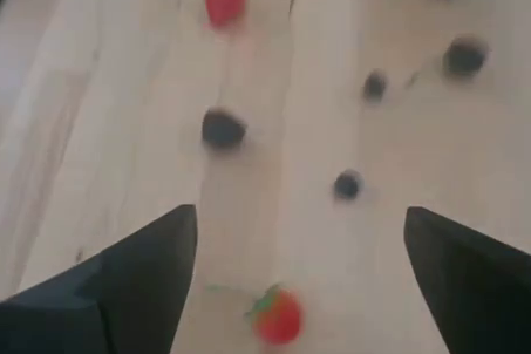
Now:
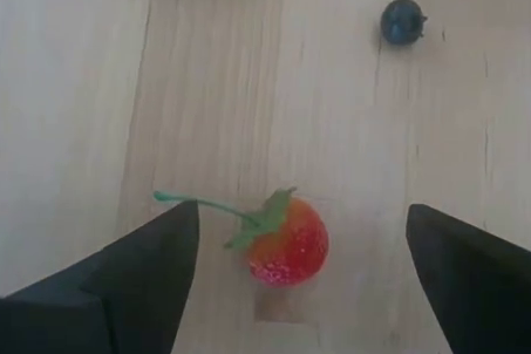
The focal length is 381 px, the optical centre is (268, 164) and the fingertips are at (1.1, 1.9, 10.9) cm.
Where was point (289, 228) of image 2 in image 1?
[278, 308]
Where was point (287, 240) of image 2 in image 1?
[277, 316]
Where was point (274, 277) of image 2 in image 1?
[270, 338]
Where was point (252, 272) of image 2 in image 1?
[257, 334]
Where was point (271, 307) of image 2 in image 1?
out of view
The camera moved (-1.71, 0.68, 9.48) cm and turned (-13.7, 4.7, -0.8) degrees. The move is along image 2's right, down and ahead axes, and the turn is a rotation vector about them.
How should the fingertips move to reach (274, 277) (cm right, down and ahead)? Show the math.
Same point in image 1: (270, 338)
Lens distortion: small
With the camera's turn undone = (270, 338) rotated by (13.7, -4.7, 0.8) degrees = (238, 237)
Parallax in y = 237 - 277 = -40 px
Pixels from centre = 237 - 164 = 73 px
Depth = (focal length * move down - pixels from centre * move ahead) / parallax = (381 * 0.68 - 73 * 9.48) / (-40) = (259.08 - 692.04) / (-40) = -432.96 / (-40) = 10.8 cm
Right of the camera = (x - centre x) * depth / focal length = (274 - 268) * 10.8 / 381 = 0.2 cm
Down from the camera = (y - centre y) * depth / focal length = (277 - 164) * 10.8 / 381 = 3.2 cm
From the fingertips = (right, down, depth) - fingertips = (0.2, 3.2, 10.8) - (1.1, 1.9, 10.9) = (-0.9, 1.3, -0.1) cm
Is that point where the fingertips would close? maybe
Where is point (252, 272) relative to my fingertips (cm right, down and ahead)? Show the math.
Same point in image 1: (257, 334)
Lens distortion: small
With the camera's turn undone = (257, 334) rotated by (13.7, -4.7, 0.8) degrees = (226, 234)
Parallax in y = 234 - 272 = -38 px
Pixels from centre = 234 - 164 = 70 px
Depth = (focal length * move down - pixels from centre * move ahead) / parallax = (381 * 0.68 - 70 * 9.48) / (-38) = (259.08 - 663.6) / (-38) = -404.52 / (-38) = 10.6 cm
Right of the camera = (x - centre x) * depth / focal length = (252 - 268) * 10.6 / 381 = -0.4 cm
Down from the camera = (y - centre y) * depth / focal length = (272 - 164) * 10.6 / 381 = 3.0 cm
From the fingertips = (right, down, depth) - fingertips = (-0.4, 3.0, 10.6) - (1.1, 1.9, 10.9) = (-1.5, 1.1, -0.3) cm
Is that point where the fingertips would close? maybe
